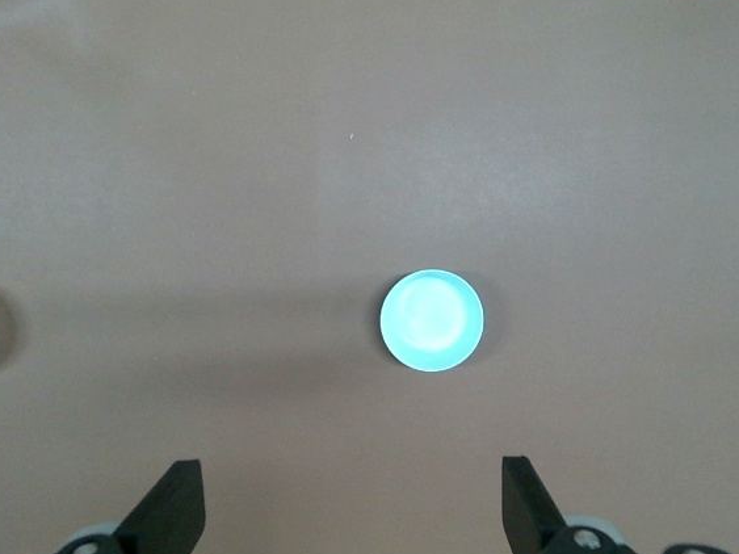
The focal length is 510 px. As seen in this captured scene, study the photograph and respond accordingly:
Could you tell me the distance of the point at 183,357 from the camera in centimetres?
62.8

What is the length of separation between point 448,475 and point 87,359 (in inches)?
18.53

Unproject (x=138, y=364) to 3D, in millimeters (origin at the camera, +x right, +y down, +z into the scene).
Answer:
(-284, 107, 631)

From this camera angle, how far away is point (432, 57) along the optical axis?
0.59 metres

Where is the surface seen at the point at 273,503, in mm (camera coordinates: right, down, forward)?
(-121, 286, 641)

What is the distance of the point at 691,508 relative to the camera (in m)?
0.63

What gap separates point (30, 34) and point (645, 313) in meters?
0.80

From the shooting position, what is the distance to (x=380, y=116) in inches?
23.47

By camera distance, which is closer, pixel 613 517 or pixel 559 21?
pixel 559 21

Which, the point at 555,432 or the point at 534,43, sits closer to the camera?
the point at 534,43

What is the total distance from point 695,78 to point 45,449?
90.9 centimetres

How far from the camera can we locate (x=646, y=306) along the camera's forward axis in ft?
1.99

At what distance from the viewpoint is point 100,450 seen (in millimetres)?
641

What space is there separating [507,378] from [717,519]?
331 millimetres

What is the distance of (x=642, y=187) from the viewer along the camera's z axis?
592 millimetres

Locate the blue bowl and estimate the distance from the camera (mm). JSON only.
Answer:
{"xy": [432, 320], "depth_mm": 610}

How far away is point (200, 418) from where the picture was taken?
2.080ft
